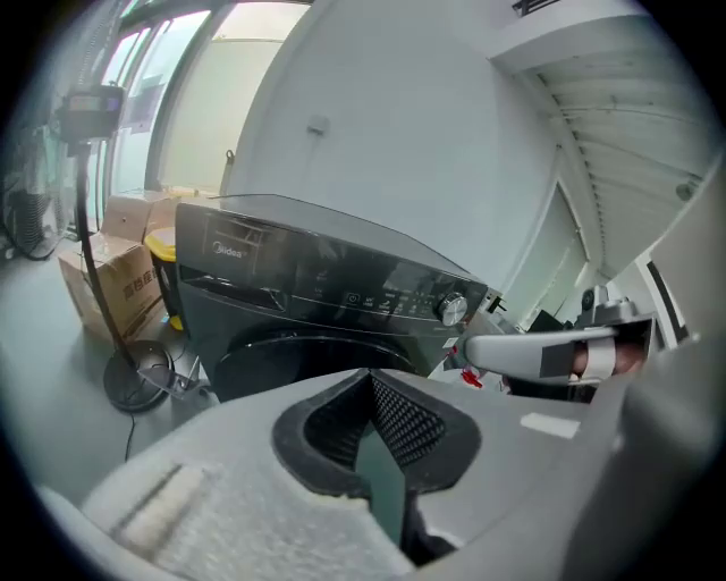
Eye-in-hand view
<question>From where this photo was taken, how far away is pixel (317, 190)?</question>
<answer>30 in</answer>
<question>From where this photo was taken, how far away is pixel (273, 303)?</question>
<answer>9 in</answer>
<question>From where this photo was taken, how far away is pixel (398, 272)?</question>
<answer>10 in</answer>
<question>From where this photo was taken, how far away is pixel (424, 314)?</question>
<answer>12 in</answer>
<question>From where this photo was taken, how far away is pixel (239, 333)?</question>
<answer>10 in</answer>
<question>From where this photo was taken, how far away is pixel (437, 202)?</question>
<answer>36 in</answer>
